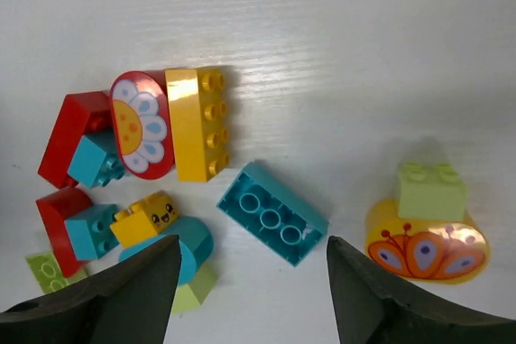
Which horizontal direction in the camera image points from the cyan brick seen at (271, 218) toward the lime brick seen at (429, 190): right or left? right
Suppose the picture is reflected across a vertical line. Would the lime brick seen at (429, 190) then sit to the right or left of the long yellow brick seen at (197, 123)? left
